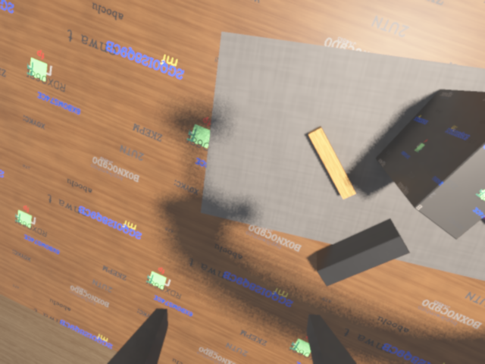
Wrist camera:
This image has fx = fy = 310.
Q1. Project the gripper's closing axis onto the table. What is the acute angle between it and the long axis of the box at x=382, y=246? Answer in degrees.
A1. 36

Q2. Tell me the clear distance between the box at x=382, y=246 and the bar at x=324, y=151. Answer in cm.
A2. 6.2

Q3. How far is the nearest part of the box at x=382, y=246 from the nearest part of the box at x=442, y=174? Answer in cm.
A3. 5.9

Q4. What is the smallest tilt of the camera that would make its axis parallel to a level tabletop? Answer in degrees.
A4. 68

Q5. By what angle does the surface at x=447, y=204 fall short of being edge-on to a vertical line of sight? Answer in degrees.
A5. 90

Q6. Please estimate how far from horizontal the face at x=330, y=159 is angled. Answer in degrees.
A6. 0

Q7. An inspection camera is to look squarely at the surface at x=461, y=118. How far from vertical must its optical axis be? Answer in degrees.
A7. 90

